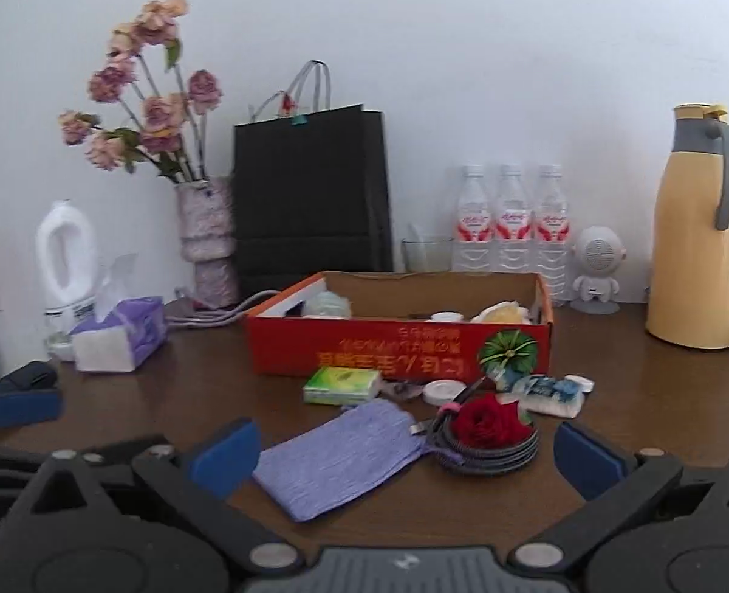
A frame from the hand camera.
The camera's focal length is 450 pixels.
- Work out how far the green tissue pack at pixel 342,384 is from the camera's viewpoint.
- It's about 0.426 m away.
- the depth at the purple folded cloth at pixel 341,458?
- Looks like 0.326 m.
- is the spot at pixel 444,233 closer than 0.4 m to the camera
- Nope
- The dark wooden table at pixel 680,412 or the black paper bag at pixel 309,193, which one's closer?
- Going with the dark wooden table.
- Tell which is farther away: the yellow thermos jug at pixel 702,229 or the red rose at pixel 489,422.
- The yellow thermos jug, it's more distant.
